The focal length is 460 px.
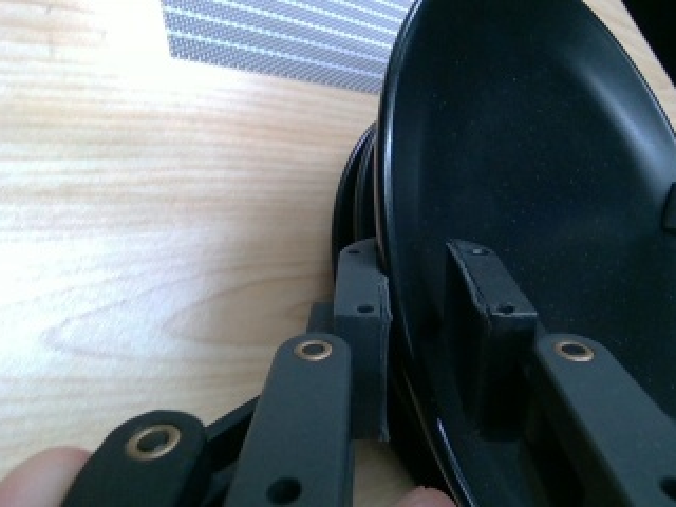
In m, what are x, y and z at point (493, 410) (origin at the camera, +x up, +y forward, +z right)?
(-0.028, 0.079, 0.028)

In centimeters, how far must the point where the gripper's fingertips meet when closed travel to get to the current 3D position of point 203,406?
7.0

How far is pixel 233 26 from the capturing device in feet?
0.672

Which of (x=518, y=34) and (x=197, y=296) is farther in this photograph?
(x=518, y=34)

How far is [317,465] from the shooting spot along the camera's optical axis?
0.051 meters

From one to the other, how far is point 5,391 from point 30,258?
35mm

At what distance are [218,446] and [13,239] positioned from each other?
0.329ft

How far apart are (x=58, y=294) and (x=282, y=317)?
0.064m

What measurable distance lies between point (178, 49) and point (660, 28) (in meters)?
1.342

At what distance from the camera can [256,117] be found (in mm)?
189

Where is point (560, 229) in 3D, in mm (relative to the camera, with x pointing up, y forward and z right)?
(10, 185, 94)

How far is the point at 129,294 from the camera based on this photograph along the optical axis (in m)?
0.138

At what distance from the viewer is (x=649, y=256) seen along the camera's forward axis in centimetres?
19.8

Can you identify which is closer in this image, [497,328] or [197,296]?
[497,328]

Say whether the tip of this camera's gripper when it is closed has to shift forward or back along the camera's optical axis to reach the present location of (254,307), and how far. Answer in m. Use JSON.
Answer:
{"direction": "forward", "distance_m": 0.041}

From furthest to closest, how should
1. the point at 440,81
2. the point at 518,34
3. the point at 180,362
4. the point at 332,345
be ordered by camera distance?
the point at 518,34, the point at 440,81, the point at 180,362, the point at 332,345

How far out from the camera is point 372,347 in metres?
0.079

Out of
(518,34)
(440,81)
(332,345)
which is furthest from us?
(518,34)

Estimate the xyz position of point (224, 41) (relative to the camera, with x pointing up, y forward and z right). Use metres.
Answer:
(0.090, 0.199, -0.048)

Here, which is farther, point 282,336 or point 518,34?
point 518,34

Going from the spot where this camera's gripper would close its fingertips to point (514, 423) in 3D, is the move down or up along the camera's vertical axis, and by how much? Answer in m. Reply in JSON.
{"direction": "down", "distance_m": 0.023}

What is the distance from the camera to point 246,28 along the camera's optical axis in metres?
0.208

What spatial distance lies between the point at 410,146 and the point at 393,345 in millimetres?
69

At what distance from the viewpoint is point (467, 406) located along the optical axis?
0.279 ft

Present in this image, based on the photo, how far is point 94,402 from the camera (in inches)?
4.81

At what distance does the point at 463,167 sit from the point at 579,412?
124 millimetres

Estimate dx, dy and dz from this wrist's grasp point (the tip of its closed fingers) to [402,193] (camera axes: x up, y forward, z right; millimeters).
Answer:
(23, 6, -2)
